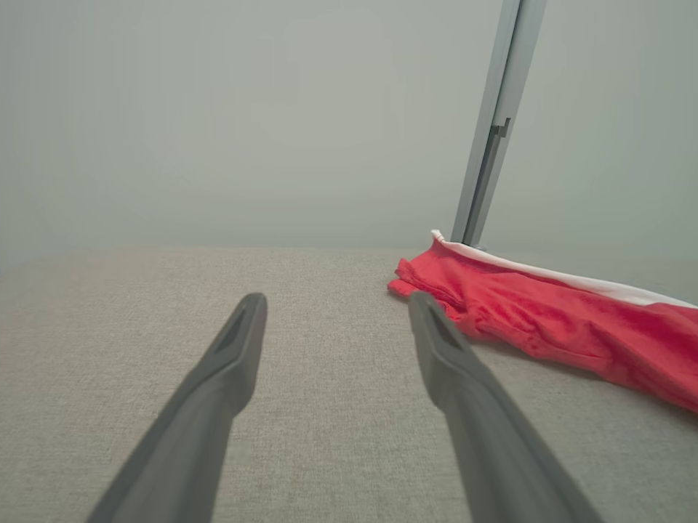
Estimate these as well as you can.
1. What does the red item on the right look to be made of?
It looks to be made of soft fabric.
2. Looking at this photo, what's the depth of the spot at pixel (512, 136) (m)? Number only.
0.676
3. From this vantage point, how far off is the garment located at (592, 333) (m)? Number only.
0.248
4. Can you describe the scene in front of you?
My two grey gripper fingers reach over a plain, greyish-beige surface that looks like woven fabric. A crumpled red cloth with a white edge lies on the right. Behind it are a pale, plain backdrop and a slanted grey post.
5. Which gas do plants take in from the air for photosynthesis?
Carbon dioxide
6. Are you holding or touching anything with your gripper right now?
No, my gripper is open and there is nothing between its fingers.
